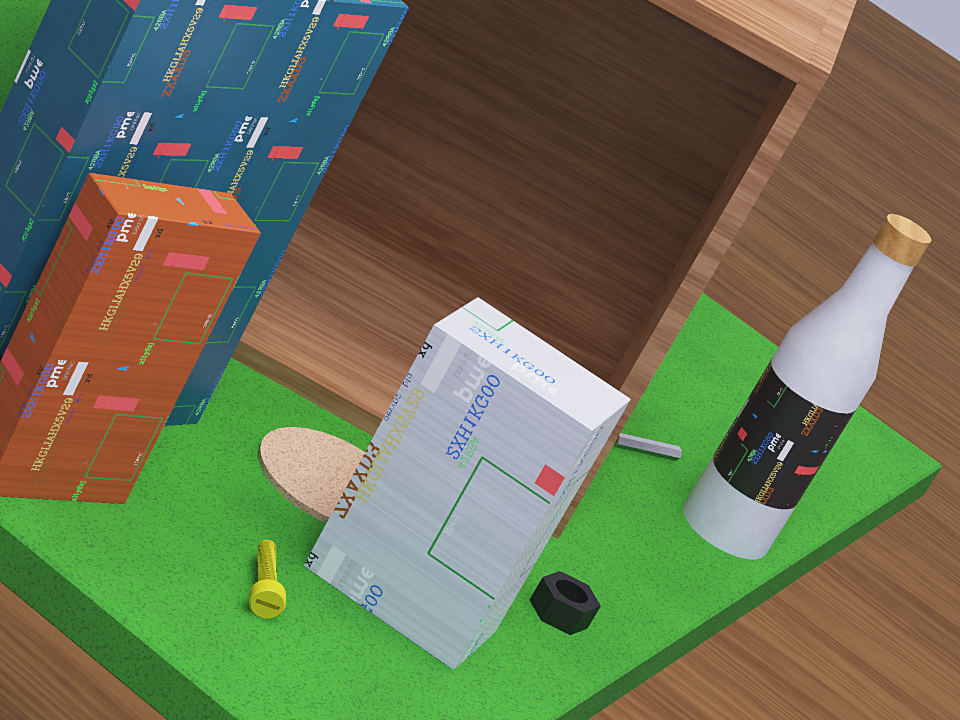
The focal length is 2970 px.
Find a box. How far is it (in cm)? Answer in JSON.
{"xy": [465, 481], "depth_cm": 153.9}
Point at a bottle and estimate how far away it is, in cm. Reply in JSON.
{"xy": [802, 402], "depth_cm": 179.0}
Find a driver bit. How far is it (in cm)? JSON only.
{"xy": [648, 447], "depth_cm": 189.7}
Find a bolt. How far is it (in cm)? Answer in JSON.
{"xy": [267, 585], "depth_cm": 152.1}
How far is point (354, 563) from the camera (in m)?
1.577
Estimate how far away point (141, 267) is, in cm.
146.0
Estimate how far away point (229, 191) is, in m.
1.551
